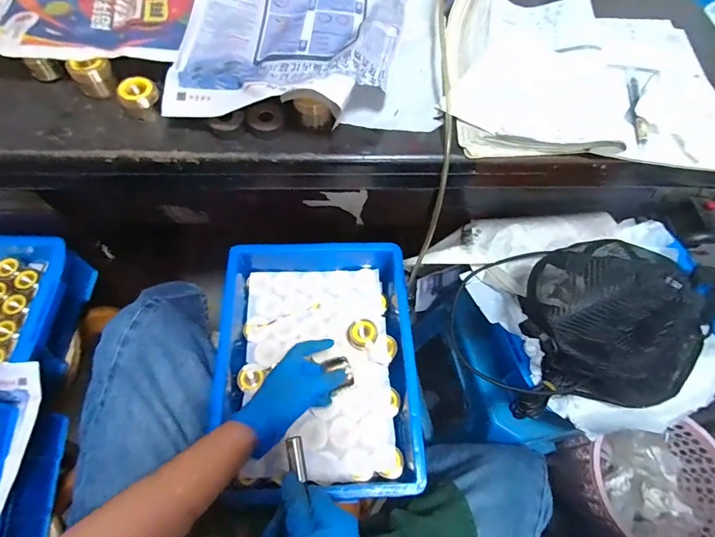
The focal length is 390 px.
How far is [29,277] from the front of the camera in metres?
0.623

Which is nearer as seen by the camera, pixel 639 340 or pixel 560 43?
pixel 639 340

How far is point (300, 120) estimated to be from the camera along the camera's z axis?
1.424 ft

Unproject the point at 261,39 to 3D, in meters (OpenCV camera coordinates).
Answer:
(-0.112, -0.268, 0.459)

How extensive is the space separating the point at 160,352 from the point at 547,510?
1.792 ft

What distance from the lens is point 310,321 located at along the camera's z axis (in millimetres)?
603

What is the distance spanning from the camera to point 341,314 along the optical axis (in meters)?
0.611

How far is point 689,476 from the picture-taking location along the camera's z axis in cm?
83.7

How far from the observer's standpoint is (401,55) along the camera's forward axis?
1.547 ft

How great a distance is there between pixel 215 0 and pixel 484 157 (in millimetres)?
371

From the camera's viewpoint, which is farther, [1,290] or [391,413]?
[1,290]

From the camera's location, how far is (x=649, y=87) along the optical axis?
0.476 metres

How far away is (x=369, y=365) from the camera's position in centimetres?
58.0

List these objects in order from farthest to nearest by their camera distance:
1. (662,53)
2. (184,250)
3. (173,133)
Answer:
1. (184,250)
2. (662,53)
3. (173,133)

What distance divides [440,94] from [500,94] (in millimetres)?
72

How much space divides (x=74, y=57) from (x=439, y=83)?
40.5 cm

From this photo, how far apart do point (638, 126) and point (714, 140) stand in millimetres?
91

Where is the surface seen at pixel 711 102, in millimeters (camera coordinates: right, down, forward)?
(425, -199, 466)

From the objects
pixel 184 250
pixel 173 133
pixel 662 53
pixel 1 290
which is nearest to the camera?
pixel 173 133

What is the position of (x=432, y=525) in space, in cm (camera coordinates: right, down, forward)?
(9.1, 31.3, 47.5)

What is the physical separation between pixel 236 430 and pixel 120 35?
454 millimetres

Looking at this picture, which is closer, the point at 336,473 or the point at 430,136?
the point at 430,136

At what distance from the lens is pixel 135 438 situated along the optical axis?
403 millimetres
